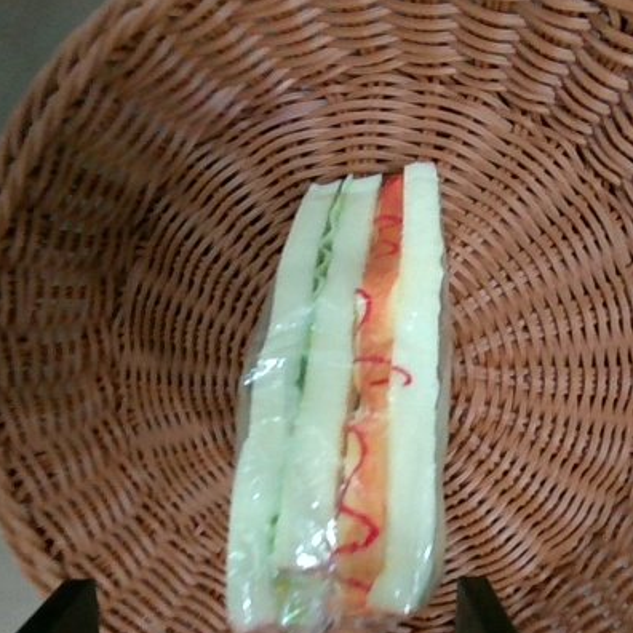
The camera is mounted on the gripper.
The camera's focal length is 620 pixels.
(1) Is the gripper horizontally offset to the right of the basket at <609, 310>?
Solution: no
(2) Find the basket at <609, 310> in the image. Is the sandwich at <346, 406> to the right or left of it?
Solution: left
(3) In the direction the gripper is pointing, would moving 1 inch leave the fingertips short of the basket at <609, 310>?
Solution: yes
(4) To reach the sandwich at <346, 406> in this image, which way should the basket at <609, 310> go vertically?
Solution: down
